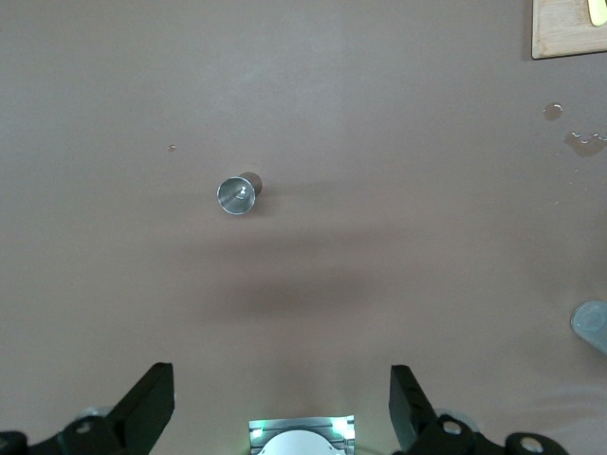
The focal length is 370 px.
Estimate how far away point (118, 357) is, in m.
0.642
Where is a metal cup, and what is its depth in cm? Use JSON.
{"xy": [237, 193], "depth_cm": 55.5}
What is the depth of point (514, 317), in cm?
65.0
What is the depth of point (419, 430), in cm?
11.2
